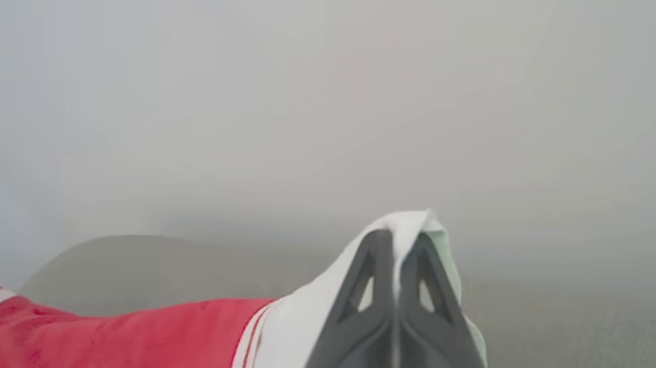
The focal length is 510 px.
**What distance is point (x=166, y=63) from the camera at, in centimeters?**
59.9 centimeters.

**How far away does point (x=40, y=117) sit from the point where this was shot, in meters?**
0.731 meters.

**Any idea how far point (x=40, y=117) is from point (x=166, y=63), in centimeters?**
24.5 centimeters.

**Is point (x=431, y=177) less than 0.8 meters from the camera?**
Yes.

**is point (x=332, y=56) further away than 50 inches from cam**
No.

